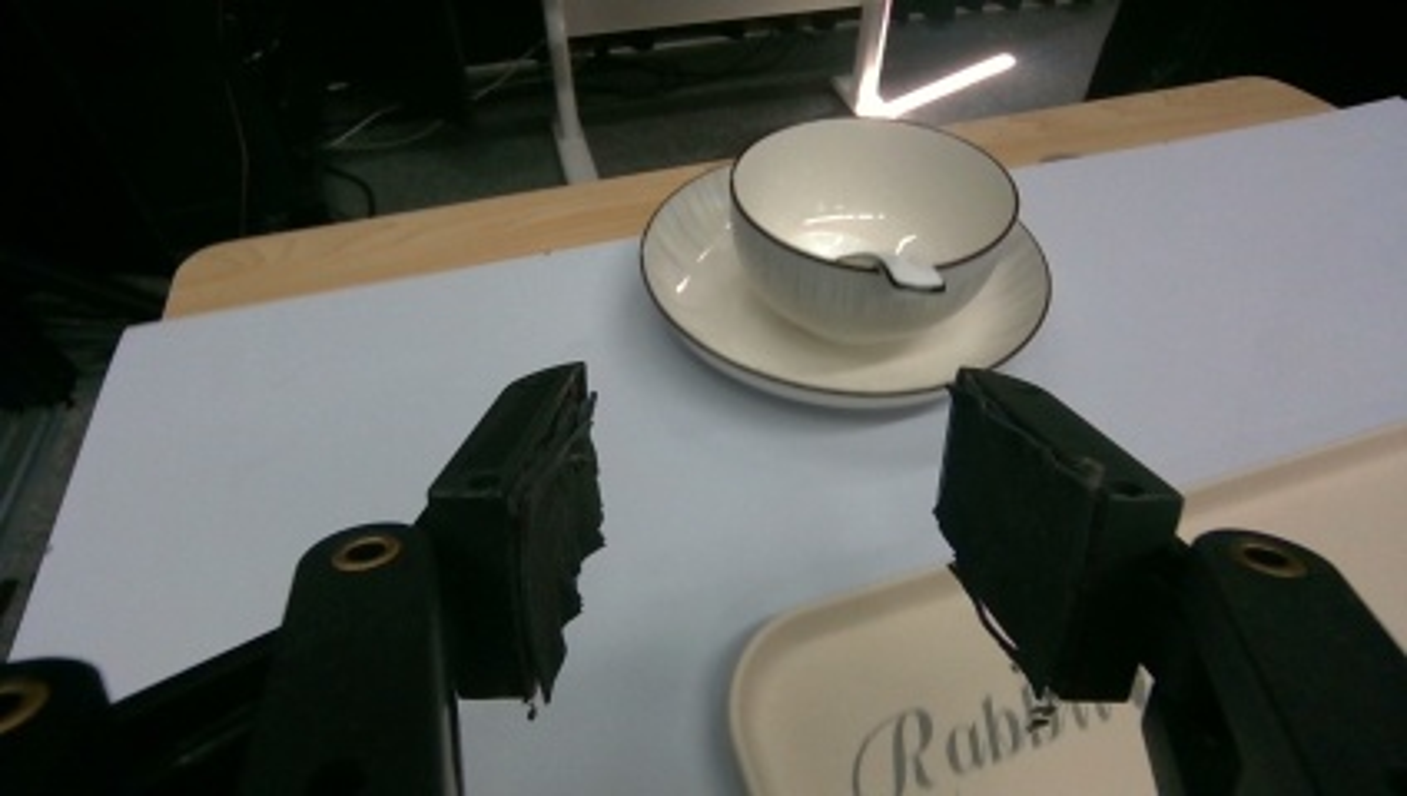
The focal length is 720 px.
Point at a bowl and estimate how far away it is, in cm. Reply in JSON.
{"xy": [877, 207], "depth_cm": 33.5}
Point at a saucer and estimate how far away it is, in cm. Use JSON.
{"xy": [970, 339], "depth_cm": 31.0}
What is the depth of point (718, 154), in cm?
168.7
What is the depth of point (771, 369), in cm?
30.9
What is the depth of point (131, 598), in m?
0.24
